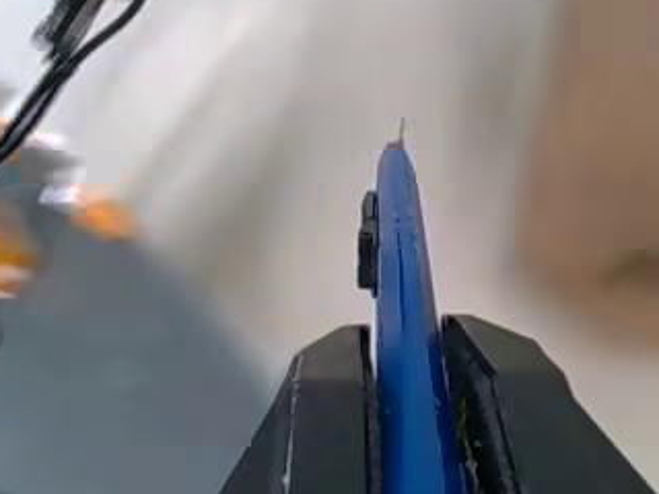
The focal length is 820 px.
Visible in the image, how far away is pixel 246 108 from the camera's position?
424 mm

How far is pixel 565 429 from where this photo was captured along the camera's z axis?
68mm

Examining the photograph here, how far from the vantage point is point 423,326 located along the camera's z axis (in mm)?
87

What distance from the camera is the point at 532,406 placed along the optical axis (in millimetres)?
71

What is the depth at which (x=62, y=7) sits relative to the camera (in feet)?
1.020

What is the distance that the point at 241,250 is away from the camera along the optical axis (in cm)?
38.7

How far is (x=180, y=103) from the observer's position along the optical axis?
18.34 inches

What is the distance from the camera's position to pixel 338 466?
65mm

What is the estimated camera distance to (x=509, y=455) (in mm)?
66
